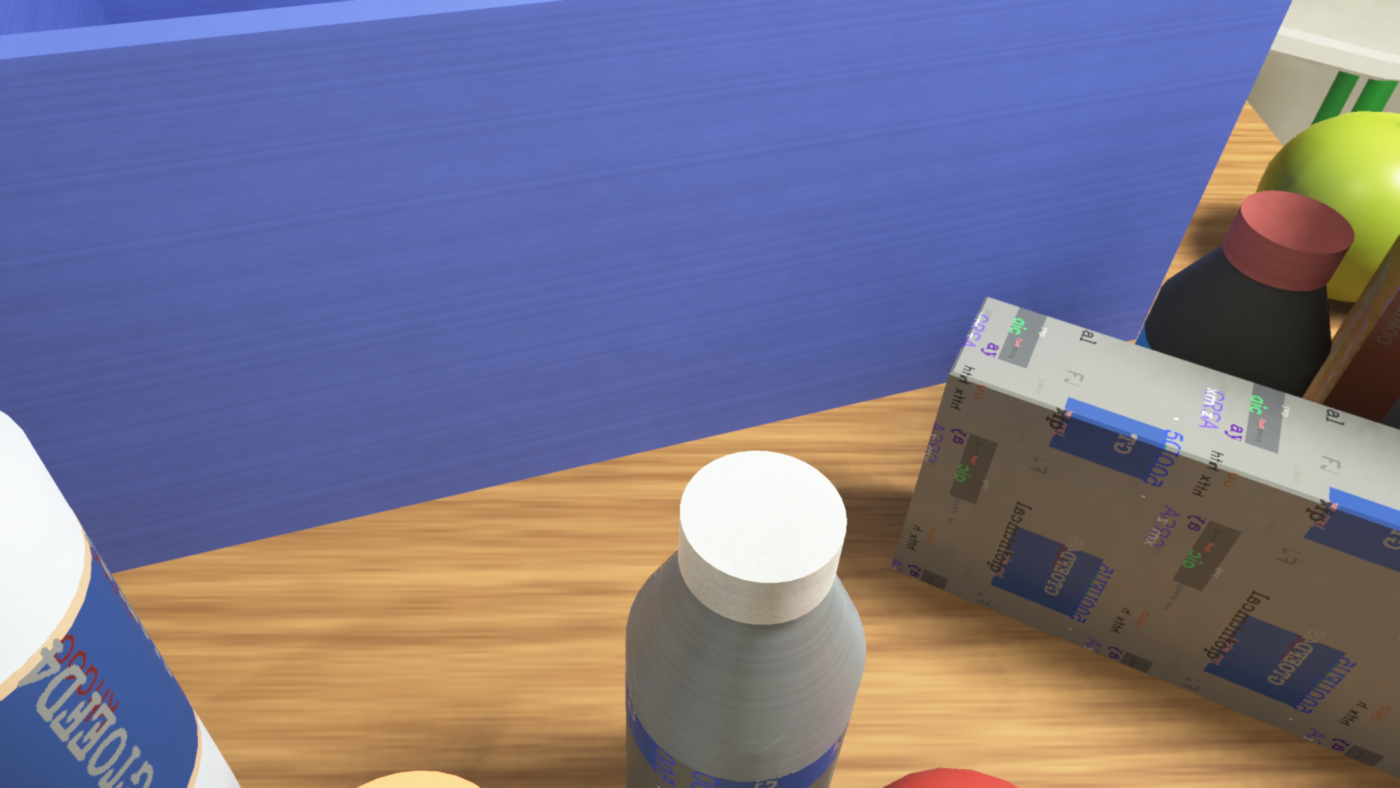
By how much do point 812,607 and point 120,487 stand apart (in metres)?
0.225

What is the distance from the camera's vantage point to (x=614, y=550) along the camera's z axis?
0.342m

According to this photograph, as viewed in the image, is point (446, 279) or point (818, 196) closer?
point (446, 279)

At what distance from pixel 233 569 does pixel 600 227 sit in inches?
6.41

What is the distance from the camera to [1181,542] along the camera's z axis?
0.279 meters

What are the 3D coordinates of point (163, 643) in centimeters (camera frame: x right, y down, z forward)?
(-16.2, 7.5, 31.0)

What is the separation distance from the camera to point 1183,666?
30.8 centimetres

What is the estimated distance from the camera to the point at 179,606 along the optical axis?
32.0 centimetres

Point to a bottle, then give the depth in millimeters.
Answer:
(745,635), 188 millimeters

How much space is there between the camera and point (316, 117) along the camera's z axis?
247mm

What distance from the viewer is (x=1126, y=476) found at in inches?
10.74

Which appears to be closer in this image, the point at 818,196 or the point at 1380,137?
the point at 818,196

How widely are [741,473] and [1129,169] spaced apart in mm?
236

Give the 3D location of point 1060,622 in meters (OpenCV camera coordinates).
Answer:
(0.112, 0.071, 0.320)

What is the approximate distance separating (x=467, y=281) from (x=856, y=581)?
0.157 m

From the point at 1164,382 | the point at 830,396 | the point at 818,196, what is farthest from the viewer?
the point at 830,396

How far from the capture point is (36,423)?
28.0cm

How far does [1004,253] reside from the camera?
36.5 centimetres
